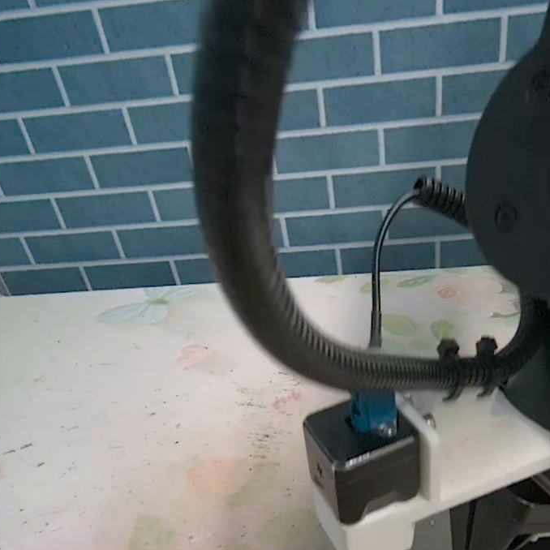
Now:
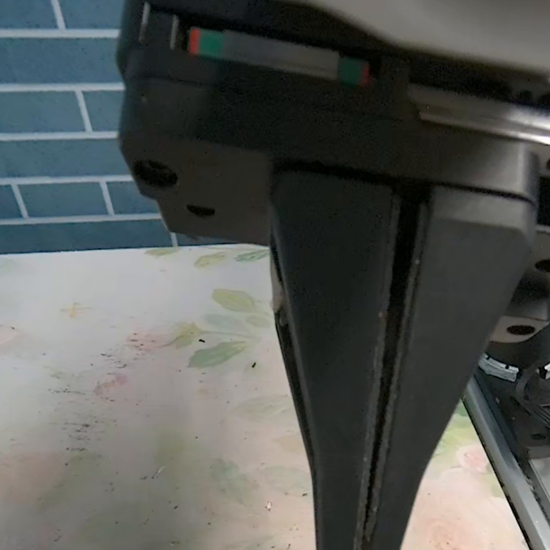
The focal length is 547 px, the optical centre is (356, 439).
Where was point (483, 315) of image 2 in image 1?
moved
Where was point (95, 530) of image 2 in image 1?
[275, 529]
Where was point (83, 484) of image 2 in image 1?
[265, 488]
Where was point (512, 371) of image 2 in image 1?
out of view
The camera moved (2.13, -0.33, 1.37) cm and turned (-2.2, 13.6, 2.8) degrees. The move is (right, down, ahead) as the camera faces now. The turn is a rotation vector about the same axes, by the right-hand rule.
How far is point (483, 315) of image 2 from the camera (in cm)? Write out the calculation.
Match in image 1: it moved, so can't triangulate
Estimated depth ≈ 9.1 cm
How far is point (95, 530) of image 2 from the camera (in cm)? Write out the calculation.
Match in image 1: (275, 529)
Lens distortion: small, but non-square pixels can throw off triangulation
Estimated depth ≈ 32.2 cm
